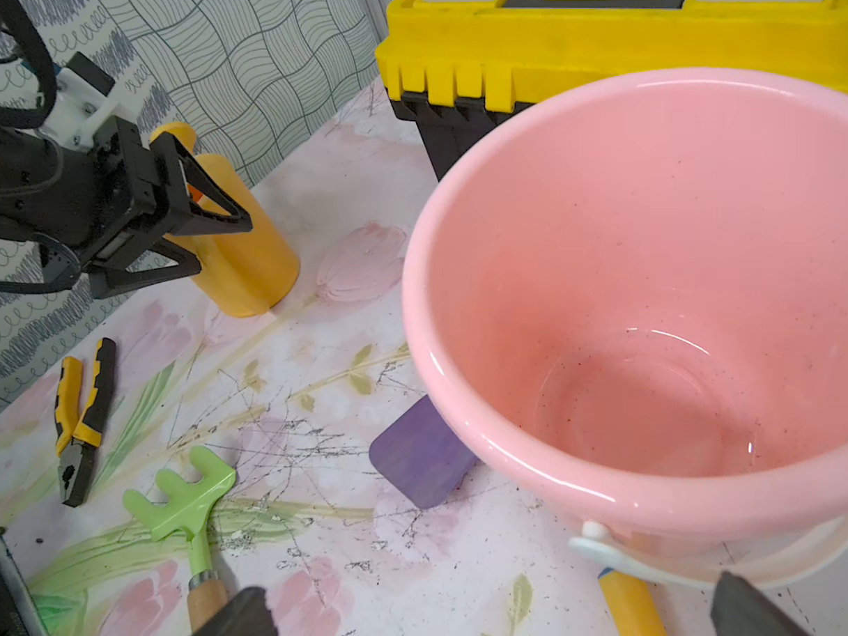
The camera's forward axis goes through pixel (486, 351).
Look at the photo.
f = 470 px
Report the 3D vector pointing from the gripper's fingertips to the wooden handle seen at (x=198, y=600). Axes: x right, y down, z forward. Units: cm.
(-19.5, 11.1, 21.9)

